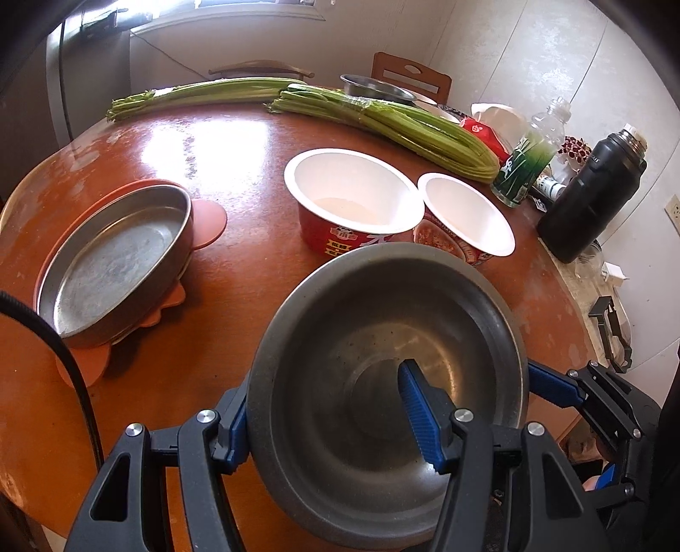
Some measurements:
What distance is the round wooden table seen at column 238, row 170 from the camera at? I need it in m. 0.245 m
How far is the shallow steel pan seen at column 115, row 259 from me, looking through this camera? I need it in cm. 13.5 cm
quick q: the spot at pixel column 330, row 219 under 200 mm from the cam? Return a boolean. true
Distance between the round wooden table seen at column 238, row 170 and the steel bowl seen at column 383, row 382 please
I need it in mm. 252 mm
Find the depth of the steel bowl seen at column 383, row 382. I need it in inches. 5.2 in
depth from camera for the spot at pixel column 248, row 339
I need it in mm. 157 mm
